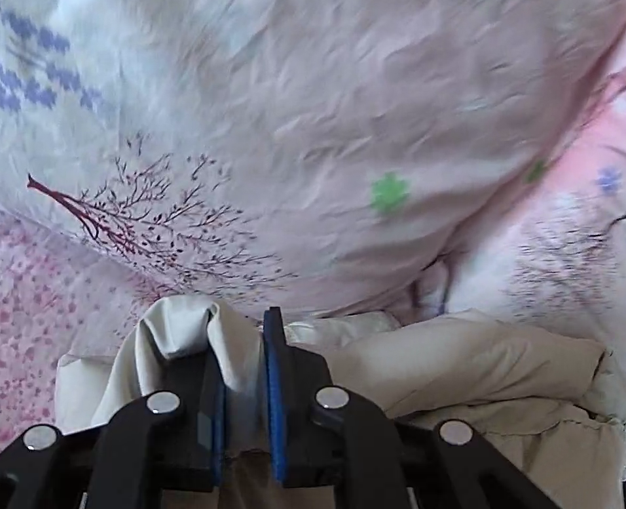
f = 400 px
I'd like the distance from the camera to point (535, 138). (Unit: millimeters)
Around 264 mm.
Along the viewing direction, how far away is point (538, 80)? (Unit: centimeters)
Around 21.5 cm.
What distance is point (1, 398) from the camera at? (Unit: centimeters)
Around 14.6 cm.
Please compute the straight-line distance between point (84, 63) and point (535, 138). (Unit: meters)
Around 0.294 m.
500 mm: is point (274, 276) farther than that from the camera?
No.
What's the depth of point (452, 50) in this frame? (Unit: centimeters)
Around 18.0 cm.
